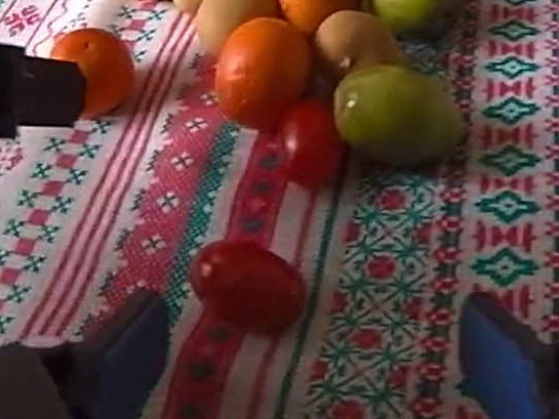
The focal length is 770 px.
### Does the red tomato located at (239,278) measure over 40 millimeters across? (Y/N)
N.

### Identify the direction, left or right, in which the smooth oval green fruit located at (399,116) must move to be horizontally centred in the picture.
Left.

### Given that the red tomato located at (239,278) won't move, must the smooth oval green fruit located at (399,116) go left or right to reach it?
Left.

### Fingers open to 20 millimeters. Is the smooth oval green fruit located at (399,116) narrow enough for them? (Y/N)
N.

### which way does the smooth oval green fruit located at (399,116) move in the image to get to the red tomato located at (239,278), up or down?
Down.

